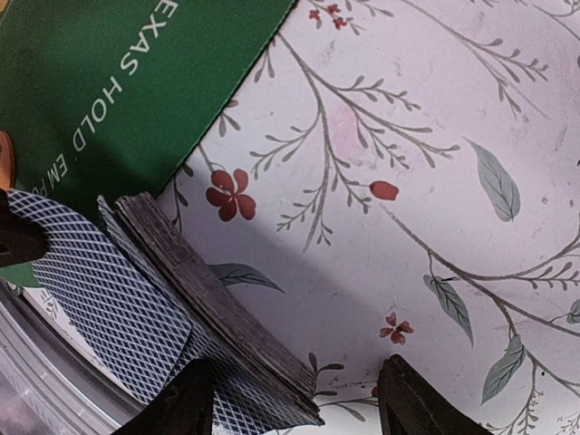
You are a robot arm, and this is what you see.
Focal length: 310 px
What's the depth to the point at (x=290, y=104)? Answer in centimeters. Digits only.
9
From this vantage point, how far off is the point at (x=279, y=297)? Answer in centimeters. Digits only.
10
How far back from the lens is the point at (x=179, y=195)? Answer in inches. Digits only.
4
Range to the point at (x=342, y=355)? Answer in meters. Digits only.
0.10
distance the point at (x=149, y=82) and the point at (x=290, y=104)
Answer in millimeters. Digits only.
55
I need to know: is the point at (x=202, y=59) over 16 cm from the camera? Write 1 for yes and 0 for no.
0
